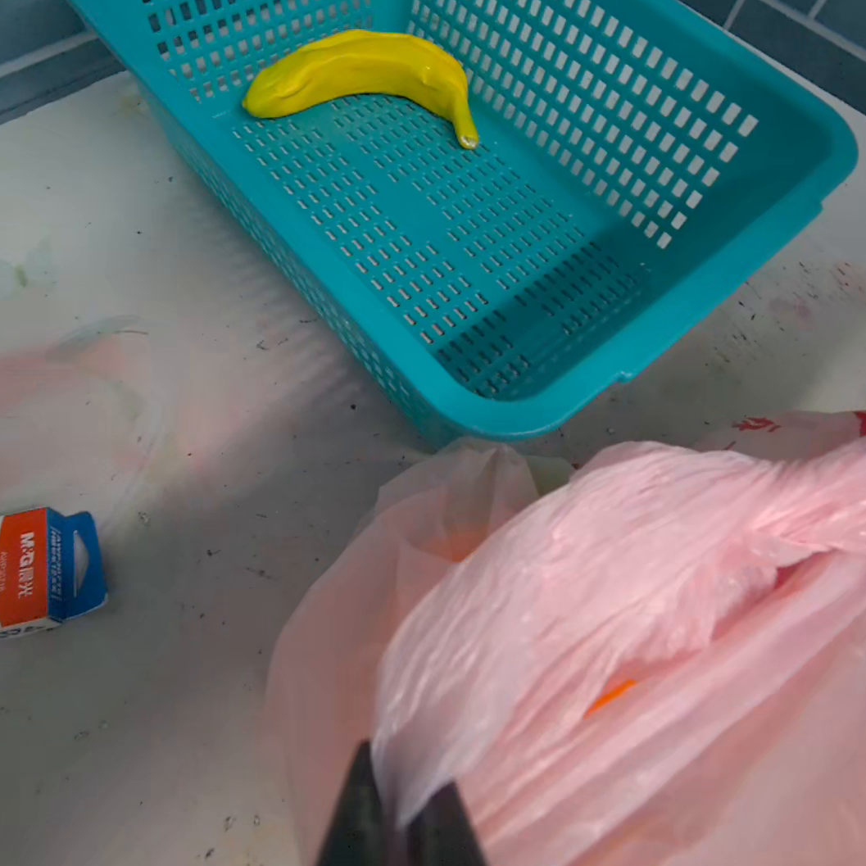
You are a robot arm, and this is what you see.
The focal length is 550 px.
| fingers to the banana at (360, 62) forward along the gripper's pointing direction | 38.9 centimetres. |
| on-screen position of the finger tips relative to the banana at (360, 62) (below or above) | Below. |
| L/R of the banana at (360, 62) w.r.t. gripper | Left. |
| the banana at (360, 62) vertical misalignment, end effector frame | 13.8 centimetres up. |
